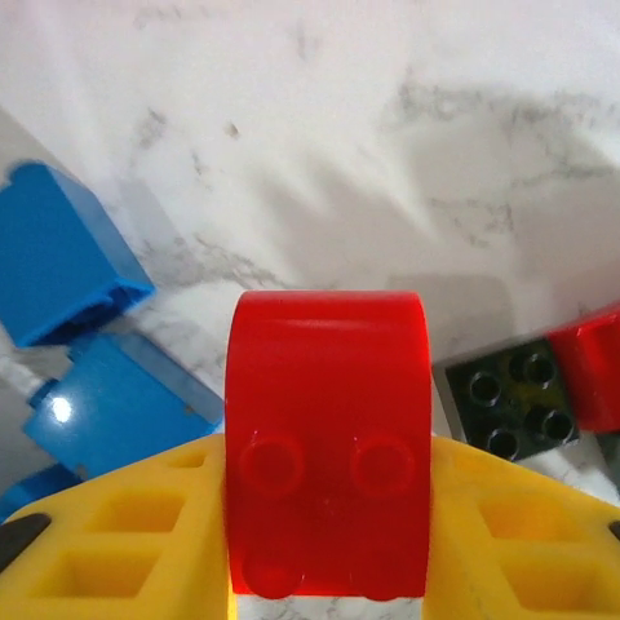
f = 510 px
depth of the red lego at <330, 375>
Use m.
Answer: approximately 0.08 m
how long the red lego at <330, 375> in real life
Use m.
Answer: approximately 0.05 m
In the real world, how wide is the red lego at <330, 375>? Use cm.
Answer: approximately 3 cm
